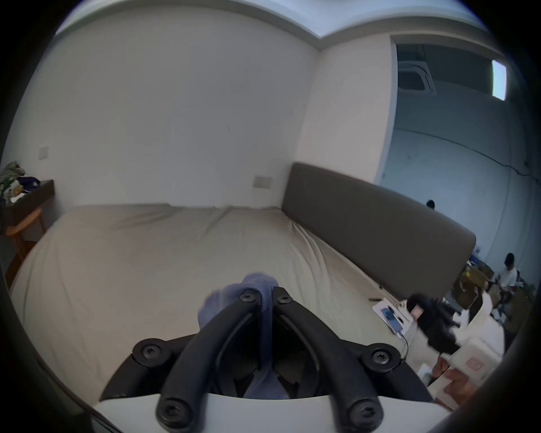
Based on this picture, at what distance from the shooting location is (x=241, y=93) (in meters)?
0.988

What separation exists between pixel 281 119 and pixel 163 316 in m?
1.520

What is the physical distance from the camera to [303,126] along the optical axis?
134.6 centimetres

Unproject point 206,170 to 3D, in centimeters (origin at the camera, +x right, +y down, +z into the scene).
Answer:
(-50.0, -36.4, 114.2)

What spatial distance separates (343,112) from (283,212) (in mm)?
1034

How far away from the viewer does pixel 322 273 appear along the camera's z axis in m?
0.771

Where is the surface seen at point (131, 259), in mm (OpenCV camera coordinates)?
(-609, 184, 512)

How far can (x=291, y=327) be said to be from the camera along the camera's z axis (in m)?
0.064

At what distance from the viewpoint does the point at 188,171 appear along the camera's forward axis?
1.076 meters

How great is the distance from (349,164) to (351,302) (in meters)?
0.848

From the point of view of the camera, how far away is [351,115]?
91.0cm

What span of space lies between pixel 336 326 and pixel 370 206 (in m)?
0.647

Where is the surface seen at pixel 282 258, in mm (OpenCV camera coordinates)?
(60, 217, 828)

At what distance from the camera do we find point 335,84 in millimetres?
970

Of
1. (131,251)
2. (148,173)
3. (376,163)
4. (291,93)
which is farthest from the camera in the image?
(291,93)

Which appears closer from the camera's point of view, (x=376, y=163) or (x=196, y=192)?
(x=376, y=163)

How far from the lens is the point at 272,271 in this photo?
71.4 centimetres

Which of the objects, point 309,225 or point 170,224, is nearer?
point 170,224

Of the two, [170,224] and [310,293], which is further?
[170,224]

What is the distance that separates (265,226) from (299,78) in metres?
1.395

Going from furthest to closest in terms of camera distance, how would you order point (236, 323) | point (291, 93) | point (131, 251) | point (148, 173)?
point (291, 93) > point (148, 173) > point (131, 251) > point (236, 323)

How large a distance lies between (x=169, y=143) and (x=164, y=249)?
2.512 ft

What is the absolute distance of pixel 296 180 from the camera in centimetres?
138.0
